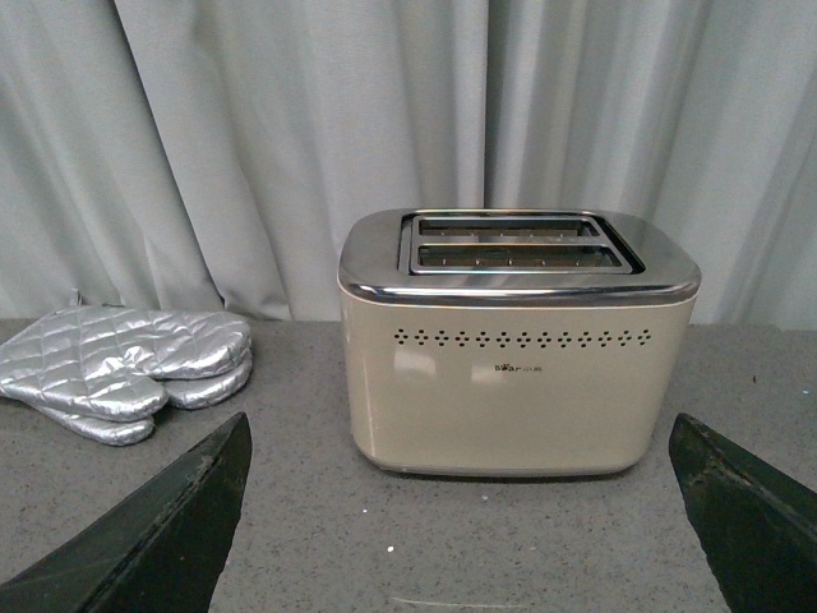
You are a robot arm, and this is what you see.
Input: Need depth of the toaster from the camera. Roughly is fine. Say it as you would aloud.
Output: thirty-three centimetres
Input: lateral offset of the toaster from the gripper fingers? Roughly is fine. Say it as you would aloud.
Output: six centimetres to the right
